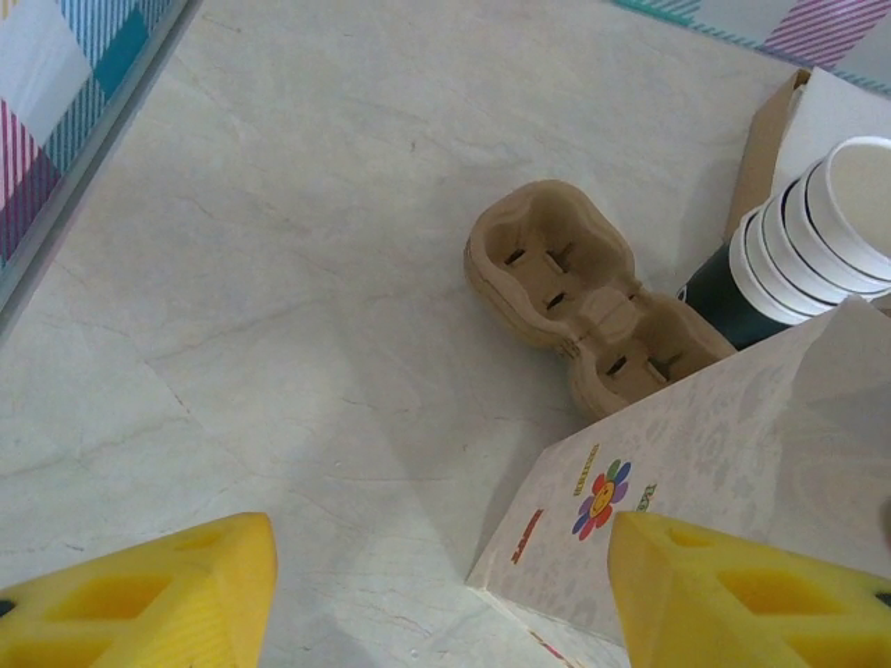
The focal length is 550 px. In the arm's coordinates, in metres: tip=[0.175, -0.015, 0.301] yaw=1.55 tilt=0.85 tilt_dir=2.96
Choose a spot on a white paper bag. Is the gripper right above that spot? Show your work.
White paper bag: at (766, 448)
Spot straight below the gripper: (359, 553)
Gap right in the picture ≈ 0.098 m
Gap up in the picture ≈ 0.024 m
Picture right, in the arm's axes = (cos(yaw), sin(yaw)) = (cos(1.55), sin(1.55)) = (0.021, 1.000)
Picture up, in the arm's axes = (-sin(yaw), cos(yaw)) = (-1.000, 0.021)
Move = gap right × picture right + gap up × picture up = 0.098 × (0.021, 1.000) + 0.024 × (-1.000, 0.021) = (-0.022, 0.099) m
Goal = tip + move = (0.175, -0.015) + (-0.022, 0.099) = (0.153, 0.084) m
Length of the move = √((-0.022)² + 0.099²) = 0.101 m
Lined up (within 0.02 m)? 0.101 ≥ 0.02, so no
